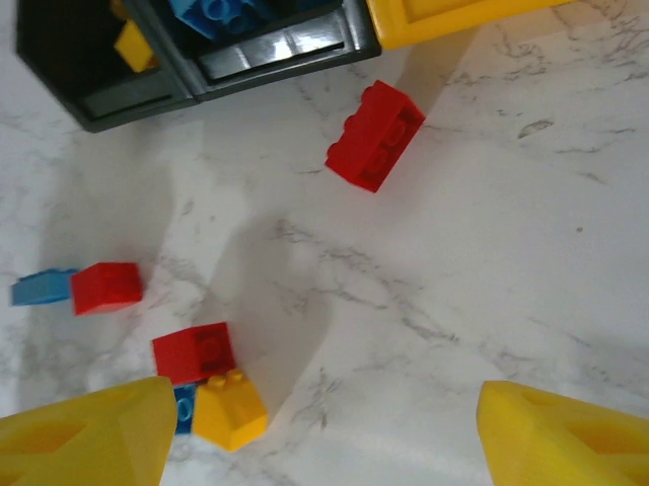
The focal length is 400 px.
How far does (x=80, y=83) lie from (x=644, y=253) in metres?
0.361

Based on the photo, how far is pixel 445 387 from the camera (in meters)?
0.197

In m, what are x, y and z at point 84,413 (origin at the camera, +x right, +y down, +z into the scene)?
(-0.044, 0.031, 0.072)

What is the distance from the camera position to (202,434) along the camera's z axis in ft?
0.759

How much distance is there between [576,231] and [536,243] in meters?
0.016

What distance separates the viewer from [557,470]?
0.209 ft

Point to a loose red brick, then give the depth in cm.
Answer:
(375, 135), 18.7 cm

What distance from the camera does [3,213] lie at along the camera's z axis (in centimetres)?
42.6

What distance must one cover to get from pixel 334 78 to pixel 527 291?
15.8 centimetres

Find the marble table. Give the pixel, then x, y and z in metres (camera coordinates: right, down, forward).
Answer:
(456, 253), at (0.066, 0.004, 0.197)

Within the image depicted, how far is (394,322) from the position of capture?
21.1cm

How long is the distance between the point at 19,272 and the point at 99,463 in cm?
43.8

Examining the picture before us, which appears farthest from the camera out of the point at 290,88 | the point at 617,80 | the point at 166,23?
the point at 290,88

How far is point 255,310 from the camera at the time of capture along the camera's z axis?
0.257 meters

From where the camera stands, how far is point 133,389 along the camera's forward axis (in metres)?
0.083

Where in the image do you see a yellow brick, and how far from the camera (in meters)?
(230, 410), 0.228 meters

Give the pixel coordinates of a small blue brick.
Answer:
(183,408)

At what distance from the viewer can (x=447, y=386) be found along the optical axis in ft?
0.644

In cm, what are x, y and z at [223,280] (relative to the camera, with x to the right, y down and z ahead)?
(-6.8, 2.4, 27.1)

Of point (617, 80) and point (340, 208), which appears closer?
point (617, 80)

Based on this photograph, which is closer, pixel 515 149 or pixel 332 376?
pixel 515 149
